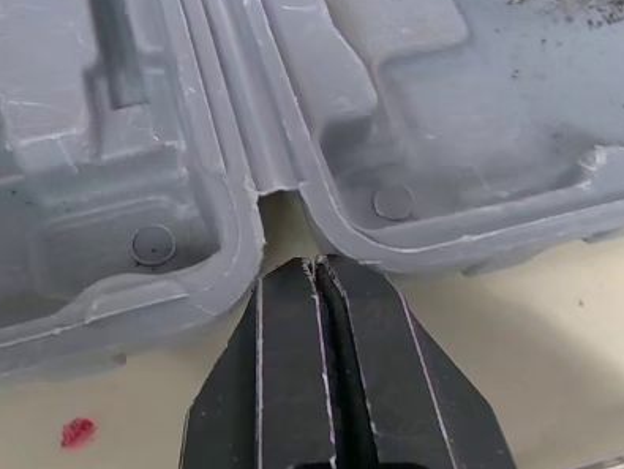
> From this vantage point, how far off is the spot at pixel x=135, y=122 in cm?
10.4
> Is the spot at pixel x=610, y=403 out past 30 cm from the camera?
no
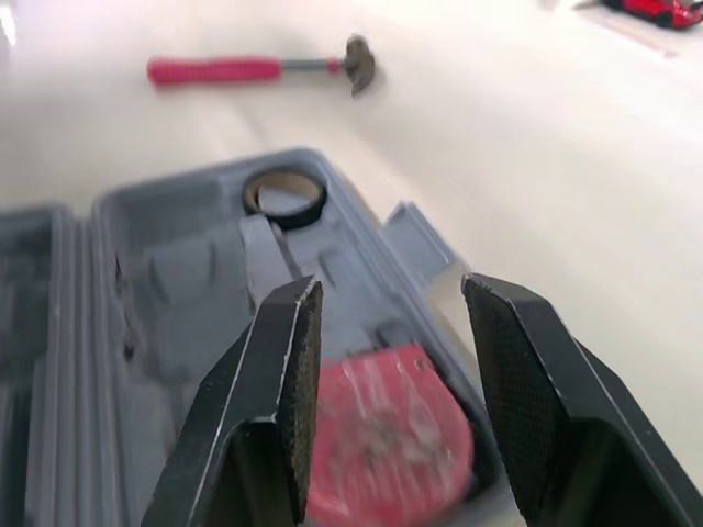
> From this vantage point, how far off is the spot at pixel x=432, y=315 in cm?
17.0
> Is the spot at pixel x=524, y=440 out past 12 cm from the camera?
no
